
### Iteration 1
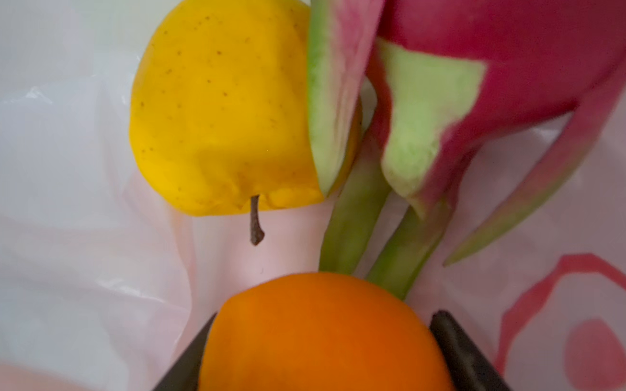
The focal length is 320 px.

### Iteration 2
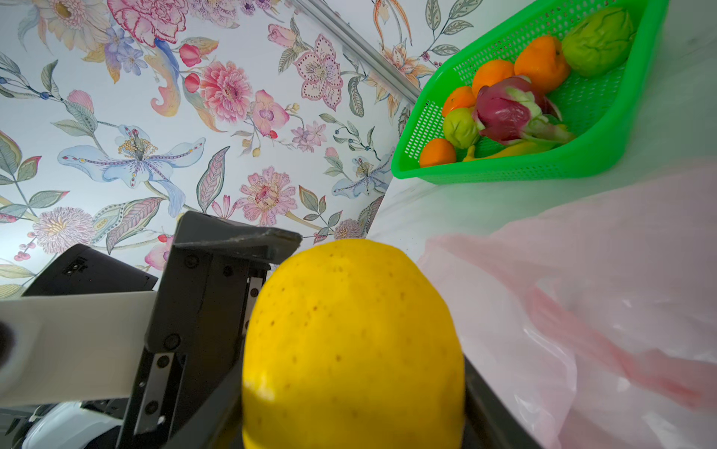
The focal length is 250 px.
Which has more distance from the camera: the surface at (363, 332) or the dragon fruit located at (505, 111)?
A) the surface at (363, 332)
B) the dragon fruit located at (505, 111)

B

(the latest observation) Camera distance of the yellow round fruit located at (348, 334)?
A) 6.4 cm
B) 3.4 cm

A

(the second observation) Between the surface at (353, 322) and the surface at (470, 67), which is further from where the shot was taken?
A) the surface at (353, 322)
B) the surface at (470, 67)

B

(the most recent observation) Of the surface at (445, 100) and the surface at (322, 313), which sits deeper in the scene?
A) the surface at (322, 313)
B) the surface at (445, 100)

B

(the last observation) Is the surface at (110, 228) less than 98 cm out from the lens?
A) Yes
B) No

A

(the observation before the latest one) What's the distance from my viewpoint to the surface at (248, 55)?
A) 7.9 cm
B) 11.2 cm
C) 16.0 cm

A

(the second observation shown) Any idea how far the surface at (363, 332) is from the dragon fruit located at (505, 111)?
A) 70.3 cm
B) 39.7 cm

B

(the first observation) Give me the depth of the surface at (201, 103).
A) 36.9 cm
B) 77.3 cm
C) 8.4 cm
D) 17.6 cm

C

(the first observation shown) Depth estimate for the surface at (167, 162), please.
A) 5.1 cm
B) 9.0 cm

B

